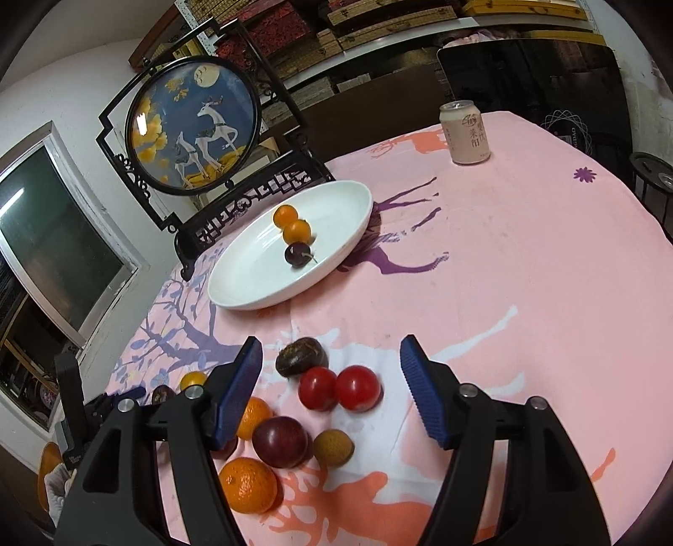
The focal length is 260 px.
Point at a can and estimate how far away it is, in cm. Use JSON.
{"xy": [465, 132], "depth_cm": 28.5}
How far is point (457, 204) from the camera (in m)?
0.27
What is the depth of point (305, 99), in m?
1.02
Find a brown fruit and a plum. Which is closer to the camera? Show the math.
Brown fruit: at (302, 357), depth ~ 18.5 cm
Plum: at (280, 442), depth ~ 13.6 cm
Depths: 13.6 < 18.5
Closer: plum
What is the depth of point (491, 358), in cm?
14.0
